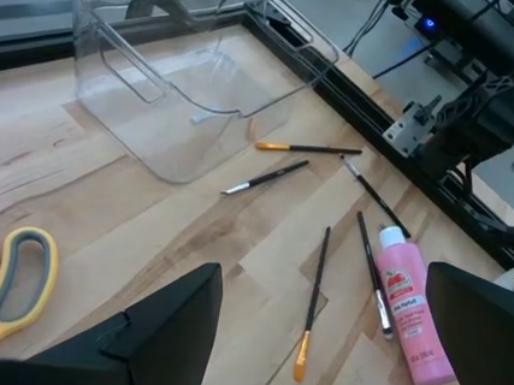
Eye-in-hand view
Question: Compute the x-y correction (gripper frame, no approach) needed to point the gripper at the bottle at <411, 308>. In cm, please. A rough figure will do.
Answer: 10 cm to the right, 16 cm down

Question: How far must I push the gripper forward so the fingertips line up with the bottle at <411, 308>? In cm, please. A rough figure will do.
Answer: about 22 cm

